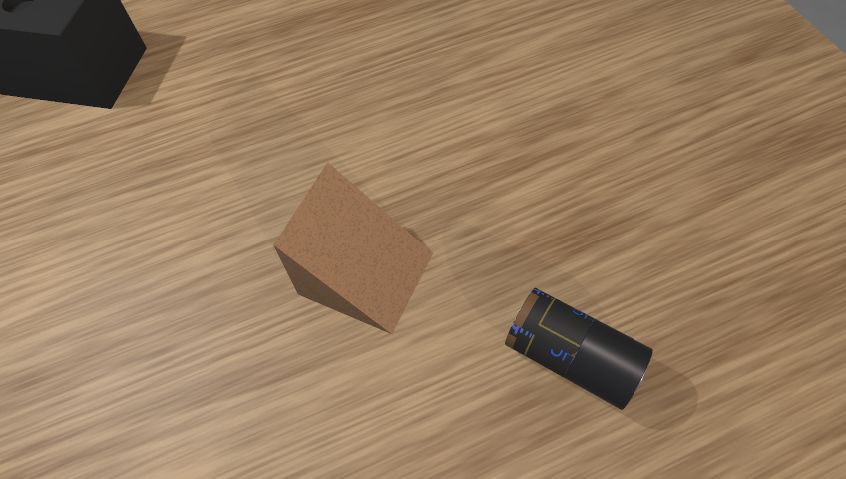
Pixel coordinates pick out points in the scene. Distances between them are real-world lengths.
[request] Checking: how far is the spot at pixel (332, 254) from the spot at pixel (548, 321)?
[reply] 8.8 centimetres
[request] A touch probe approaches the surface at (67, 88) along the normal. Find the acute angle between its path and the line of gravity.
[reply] 90°
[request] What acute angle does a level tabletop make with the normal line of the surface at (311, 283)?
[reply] 0°
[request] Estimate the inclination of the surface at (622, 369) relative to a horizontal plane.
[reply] 21°
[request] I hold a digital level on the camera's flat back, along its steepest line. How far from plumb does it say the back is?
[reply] 60°
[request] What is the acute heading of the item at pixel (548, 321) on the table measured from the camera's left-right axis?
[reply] 32°
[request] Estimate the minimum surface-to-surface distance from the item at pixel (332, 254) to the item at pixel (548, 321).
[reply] 4.6 centimetres
